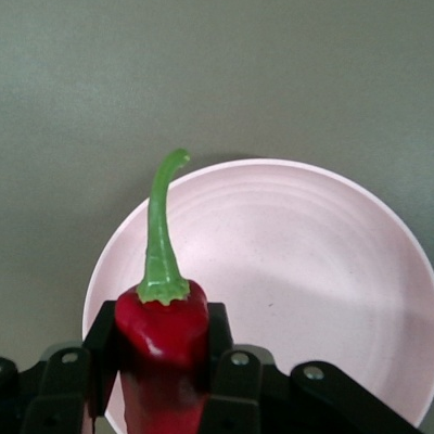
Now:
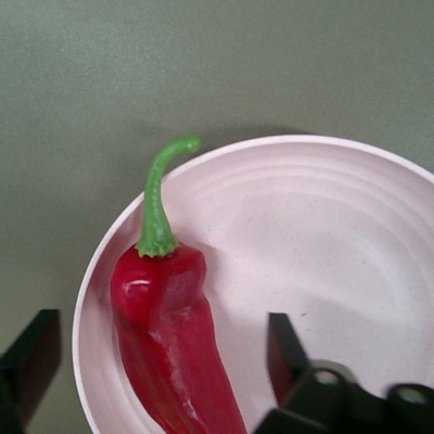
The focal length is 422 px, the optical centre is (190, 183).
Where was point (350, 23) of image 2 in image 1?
[279, 68]
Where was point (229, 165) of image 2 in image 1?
[195, 188]
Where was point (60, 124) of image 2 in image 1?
[58, 167]
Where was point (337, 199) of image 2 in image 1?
[284, 206]
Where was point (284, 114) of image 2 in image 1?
[236, 143]
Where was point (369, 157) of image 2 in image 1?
[301, 171]
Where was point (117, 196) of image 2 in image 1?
[109, 222]
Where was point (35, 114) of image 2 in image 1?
[37, 161]
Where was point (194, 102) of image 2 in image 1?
[164, 140]
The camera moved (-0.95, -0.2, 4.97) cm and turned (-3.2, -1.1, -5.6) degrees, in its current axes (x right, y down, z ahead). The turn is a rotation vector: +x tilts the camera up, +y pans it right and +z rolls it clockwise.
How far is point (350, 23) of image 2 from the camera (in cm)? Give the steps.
In image 1: (279, 68)
Lens distortion: small
Without the rotation = (279, 68) rotated by (3.2, 1.1, 5.6) degrees = (301, 52)
Shift in x = 301 − 350 = -49 px
Pixels from centre = 301 − 190 = 111 px
Depth = (focal length × move right − pixels from centre × move ahead) ÷ shift = (422 × (-0.95) − 111 × 4.97) ÷ (-49) = (-400.9 − 551.67) ÷ (-49) = -952.57 ÷ (-49) = 19.4 cm
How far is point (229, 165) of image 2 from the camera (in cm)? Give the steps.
In image 1: (195, 188)
Lens distortion: small
Without the rotation = (195, 188) rotated by (3.2, 1.1, 5.6) degrees = (204, 165)
Shift in x = 204 − 229 = -25 px
Pixels from centre = 204 − 190 = 14 px
Depth = (focal length × move right − pixels from centre × move ahead) ÷ shift = (422 × (-0.95) − 14 × 4.97) ÷ (-25) = (-400.9 − 69.58) ÷ (-25) = -470.48 ÷ (-25) = 18.8 cm
